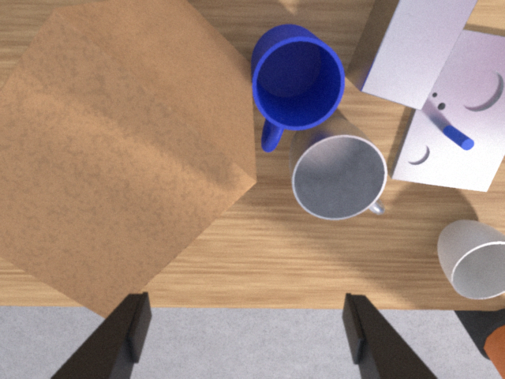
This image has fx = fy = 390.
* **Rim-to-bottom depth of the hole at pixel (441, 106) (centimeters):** 0.8 cm
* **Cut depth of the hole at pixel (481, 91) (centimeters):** 0.5 cm
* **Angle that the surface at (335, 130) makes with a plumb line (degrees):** 1 deg
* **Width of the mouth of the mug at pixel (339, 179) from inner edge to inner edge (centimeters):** 8.2 cm
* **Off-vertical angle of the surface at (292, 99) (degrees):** 1 deg
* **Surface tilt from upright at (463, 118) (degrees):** 90 deg
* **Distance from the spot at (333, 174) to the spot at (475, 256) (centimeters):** 21.3 cm
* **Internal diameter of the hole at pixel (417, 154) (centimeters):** 2.5 cm
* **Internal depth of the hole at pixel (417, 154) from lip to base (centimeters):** 0.4 cm
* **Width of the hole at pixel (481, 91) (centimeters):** 4.2 cm
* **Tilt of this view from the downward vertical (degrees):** 28 deg
